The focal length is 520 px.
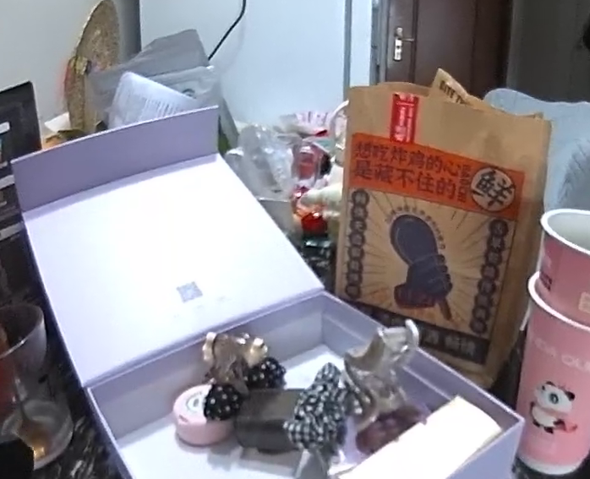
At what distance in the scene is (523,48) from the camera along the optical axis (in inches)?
132.89

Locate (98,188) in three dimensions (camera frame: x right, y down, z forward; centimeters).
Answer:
(-20.1, -6.1, 51.2)

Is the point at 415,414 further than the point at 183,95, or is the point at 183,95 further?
the point at 183,95

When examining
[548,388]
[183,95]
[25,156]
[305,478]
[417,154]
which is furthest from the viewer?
[183,95]

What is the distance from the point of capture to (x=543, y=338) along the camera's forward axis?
0.28 m

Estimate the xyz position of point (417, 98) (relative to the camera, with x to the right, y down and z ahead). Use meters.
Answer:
(0.085, -0.107, 0.369)

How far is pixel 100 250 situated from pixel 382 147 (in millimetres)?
258

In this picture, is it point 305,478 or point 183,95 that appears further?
point 183,95

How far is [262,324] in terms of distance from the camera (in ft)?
1.42

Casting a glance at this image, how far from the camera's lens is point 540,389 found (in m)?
0.29

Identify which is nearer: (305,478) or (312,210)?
(305,478)

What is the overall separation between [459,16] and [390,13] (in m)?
0.50

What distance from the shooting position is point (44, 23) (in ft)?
2.81

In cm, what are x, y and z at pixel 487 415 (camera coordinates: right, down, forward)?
(12.1, 10.8, 29.8)

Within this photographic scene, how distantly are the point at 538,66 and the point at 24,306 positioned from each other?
3437 millimetres

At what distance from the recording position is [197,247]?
47.0cm

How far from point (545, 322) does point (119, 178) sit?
1.408ft

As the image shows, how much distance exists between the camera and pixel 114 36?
0.85m

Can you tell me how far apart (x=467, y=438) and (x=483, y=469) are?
0.02m

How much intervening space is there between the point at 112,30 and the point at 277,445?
781 millimetres

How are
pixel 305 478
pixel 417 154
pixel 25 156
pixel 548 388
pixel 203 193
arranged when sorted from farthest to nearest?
1. pixel 203 193
2. pixel 25 156
3. pixel 417 154
4. pixel 305 478
5. pixel 548 388

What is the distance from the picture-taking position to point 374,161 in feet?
1.33

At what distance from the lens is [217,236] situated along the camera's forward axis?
1.589 ft
